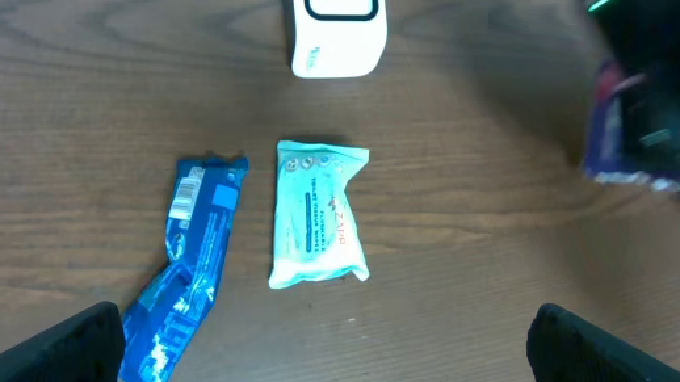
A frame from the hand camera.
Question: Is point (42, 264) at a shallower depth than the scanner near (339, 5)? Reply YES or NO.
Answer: YES.

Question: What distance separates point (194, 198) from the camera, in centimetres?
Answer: 33.2 centimetres.

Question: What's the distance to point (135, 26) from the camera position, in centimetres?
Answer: 39.6 centimetres.

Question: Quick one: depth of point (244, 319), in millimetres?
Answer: 349 millimetres.

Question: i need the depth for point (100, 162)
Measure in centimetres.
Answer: 35.2 centimetres.

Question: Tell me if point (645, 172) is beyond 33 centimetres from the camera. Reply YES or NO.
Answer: NO.

